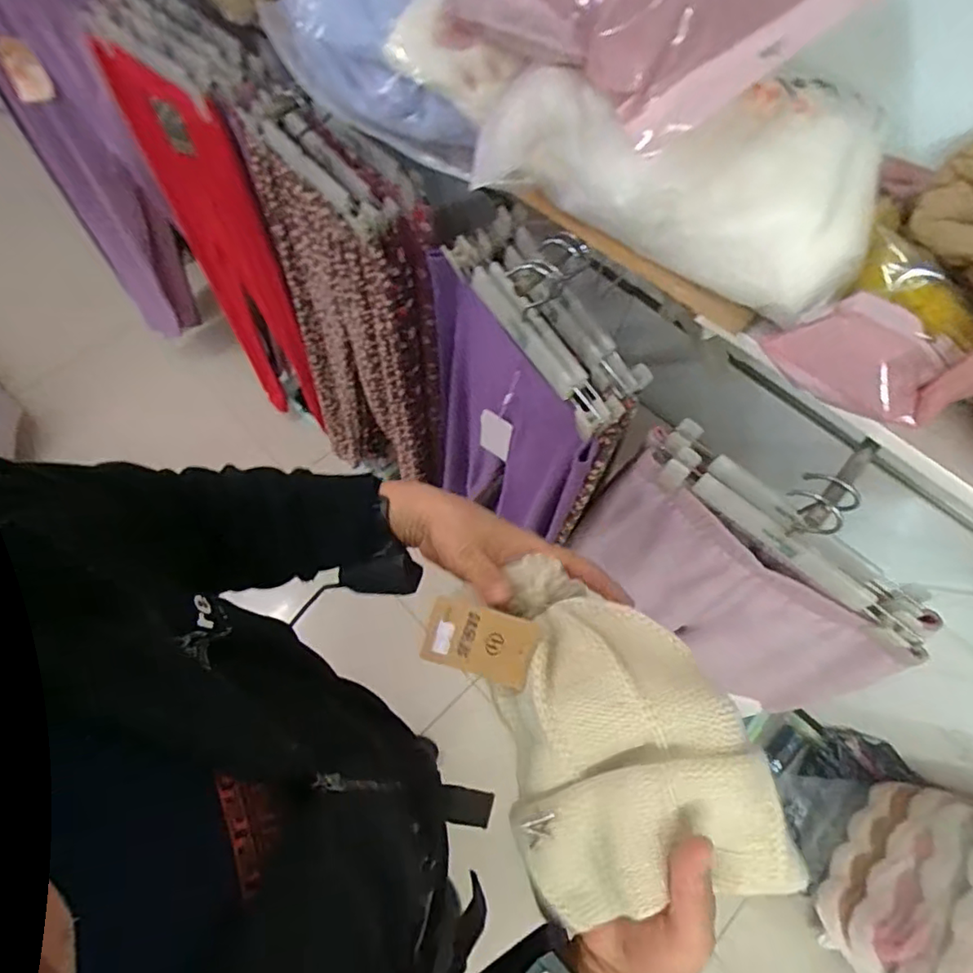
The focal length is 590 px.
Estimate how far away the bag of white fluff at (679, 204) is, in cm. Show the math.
Opposite edges: (509, 86), (867, 248)
Real size ≈ 36.4 cm
Size in the image = √((867 - 509)² + (248 - 86)²) = 393 px
Distance = focal length × real size / size in the image = 590 × 36.4 / 393 = 54.6 cm
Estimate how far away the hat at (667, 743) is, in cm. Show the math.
Opposite edges: (535, 555), (605, 925)
Real size ≈ 24.6 cm
Size in the image = √((605 - 535)² + (925 - 555)²) = 377 px
Distance = focal length × real size / size in the image = 590 × 24.6 / 377 = 38.5 cm
